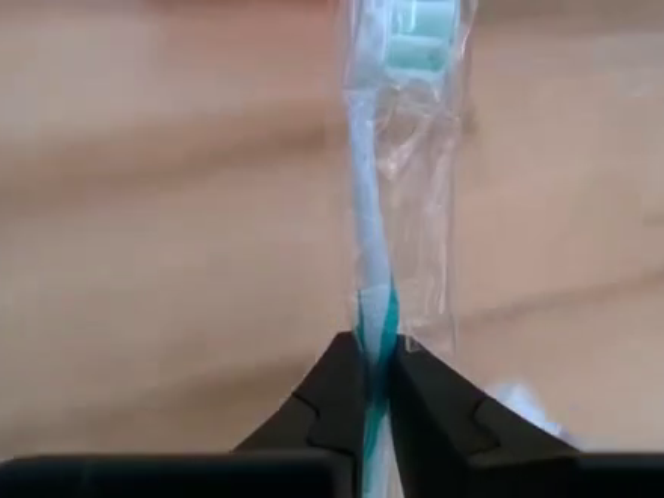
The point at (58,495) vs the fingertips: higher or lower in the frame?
Lower
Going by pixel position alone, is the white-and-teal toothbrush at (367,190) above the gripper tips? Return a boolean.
True
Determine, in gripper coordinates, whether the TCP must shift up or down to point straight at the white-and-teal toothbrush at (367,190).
Up
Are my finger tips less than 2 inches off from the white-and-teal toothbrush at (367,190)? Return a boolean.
False
